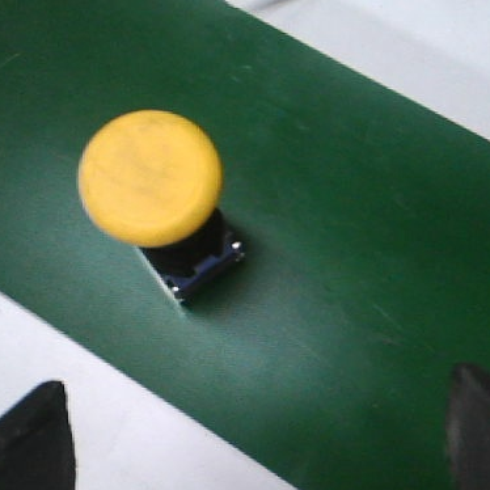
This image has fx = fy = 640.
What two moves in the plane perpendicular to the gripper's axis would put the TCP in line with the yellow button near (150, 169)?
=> The gripper should go 0.028 m to the left and 0.035 m up.
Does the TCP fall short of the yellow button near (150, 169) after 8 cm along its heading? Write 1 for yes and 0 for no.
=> 0
